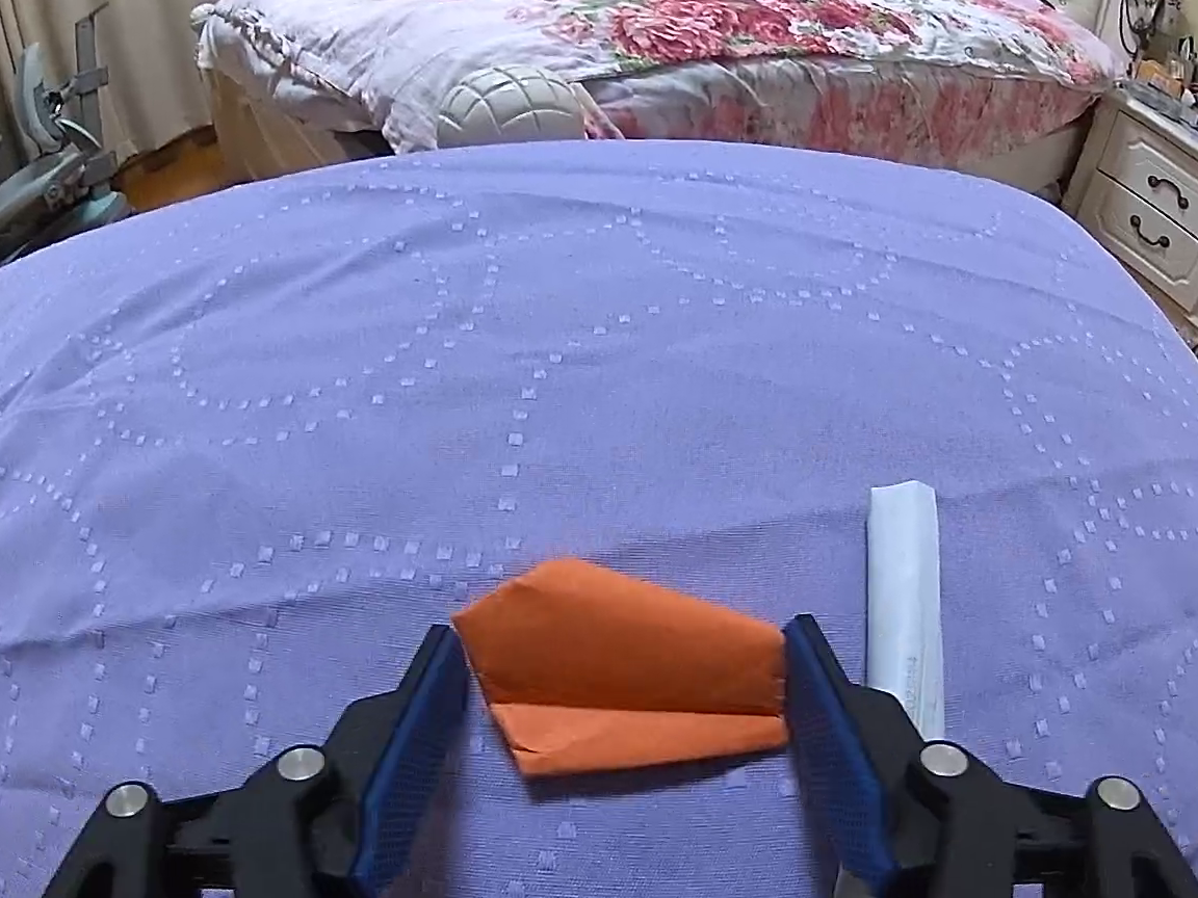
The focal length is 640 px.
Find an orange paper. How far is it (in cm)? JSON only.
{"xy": [597, 668], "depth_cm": 10.8}
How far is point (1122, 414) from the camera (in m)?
0.17
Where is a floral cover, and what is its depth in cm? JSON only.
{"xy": [712, 21], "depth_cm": 44.8}
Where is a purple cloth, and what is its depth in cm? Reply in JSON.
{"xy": [163, 495], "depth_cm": 14.3}
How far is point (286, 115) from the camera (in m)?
0.57
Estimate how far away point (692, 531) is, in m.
0.14
